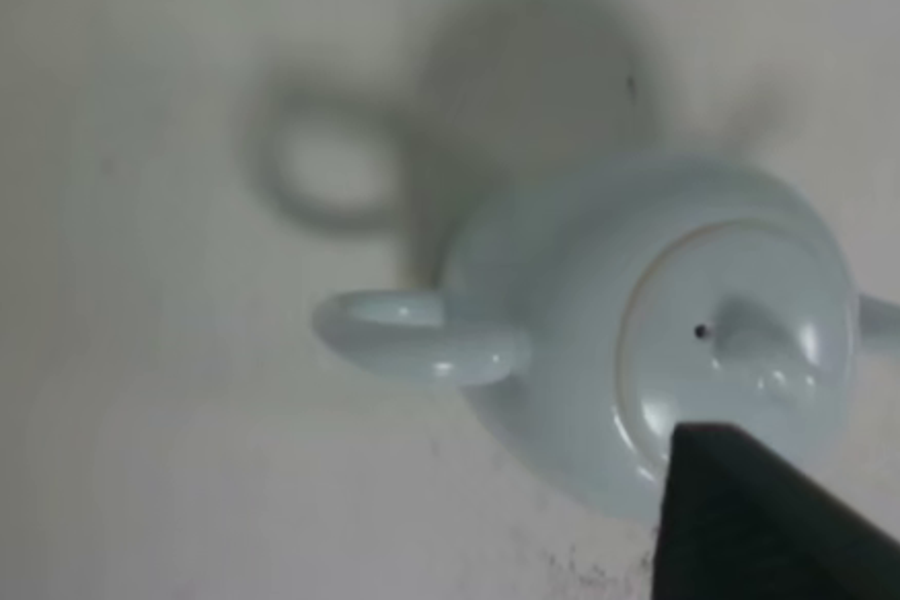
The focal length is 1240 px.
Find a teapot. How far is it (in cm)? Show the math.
Position in the image: (629, 296)
Endpoints: (539, 476), (729, 161)
Size in pixels = sqrt((729 - 539)**2 + (476 - 161)**2) = 368 px
True size ~ 7.1 cm
Depth = focal length * true size / size in pixels = 1240 * 7.1 / 368 = 23.9 cm
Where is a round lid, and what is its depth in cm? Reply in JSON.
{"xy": [738, 327], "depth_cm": 21.7}
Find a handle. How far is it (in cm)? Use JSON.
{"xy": [395, 335], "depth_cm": 26.6}
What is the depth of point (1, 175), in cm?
24.8
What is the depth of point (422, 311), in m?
0.273
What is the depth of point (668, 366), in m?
0.215
